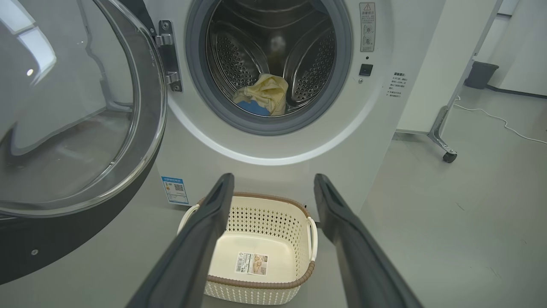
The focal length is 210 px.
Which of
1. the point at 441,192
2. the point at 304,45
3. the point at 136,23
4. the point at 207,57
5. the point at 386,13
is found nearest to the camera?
the point at 136,23

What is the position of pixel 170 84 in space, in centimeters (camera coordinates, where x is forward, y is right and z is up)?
(45.9, -22.7, 14.6)

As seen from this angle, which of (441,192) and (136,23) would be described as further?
(441,192)

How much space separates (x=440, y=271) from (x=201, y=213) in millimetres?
734

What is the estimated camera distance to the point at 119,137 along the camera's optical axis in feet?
1.082

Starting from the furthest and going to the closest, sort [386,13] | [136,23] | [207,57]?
[207,57], [386,13], [136,23]

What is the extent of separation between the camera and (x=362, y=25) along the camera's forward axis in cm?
36.4

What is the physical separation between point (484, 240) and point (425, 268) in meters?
0.278

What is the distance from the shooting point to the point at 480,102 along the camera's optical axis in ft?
6.683

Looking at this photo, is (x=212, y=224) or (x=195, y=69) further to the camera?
(x=195, y=69)

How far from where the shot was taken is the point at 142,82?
1.101ft

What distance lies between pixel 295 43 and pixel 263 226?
55.6 cm

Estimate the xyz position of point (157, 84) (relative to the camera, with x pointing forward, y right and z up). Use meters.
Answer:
(0.313, -0.175, 0.099)

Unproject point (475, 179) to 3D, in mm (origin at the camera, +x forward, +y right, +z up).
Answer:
(913, 921, -135)

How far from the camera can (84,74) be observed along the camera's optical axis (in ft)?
0.843

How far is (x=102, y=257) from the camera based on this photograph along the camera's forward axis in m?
0.531

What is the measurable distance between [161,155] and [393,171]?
918mm

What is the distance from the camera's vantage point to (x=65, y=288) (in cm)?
45.8

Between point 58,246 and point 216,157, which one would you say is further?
point 216,157

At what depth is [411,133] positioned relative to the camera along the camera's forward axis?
45.46 inches

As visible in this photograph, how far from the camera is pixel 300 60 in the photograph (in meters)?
0.660

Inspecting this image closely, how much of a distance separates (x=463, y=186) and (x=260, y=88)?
95.5 centimetres

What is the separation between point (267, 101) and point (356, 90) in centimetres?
25.7
